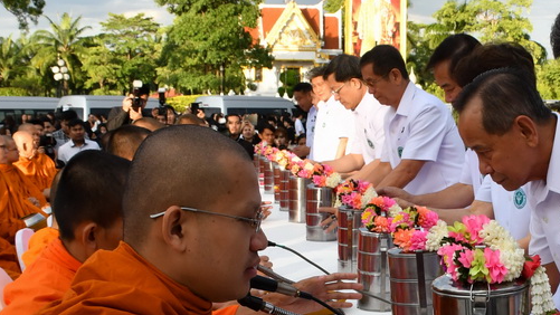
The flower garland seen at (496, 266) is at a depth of 5ft.
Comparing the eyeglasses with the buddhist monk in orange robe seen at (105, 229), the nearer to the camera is the eyeglasses.
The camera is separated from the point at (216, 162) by 5ft.
